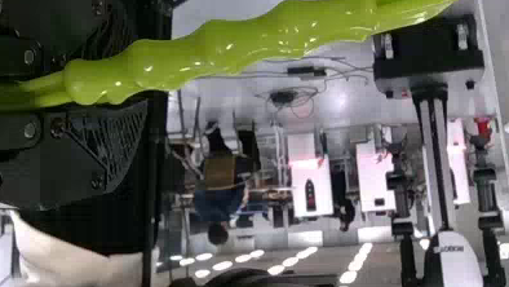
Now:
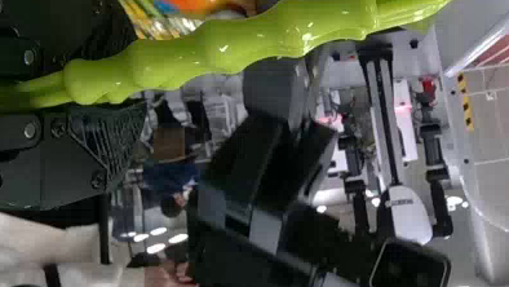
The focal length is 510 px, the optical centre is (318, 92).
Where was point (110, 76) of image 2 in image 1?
moved
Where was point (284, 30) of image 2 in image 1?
moved
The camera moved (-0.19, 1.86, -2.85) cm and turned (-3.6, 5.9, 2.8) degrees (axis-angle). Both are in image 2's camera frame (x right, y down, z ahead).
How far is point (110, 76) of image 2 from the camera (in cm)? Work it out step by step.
Match in image 1: it moved, so can't triangulate
Depth: about 13.9 cm
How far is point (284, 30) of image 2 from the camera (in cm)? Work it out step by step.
Match in image 1: it moved, so can't triangulate
Depth: about 13.5 cm
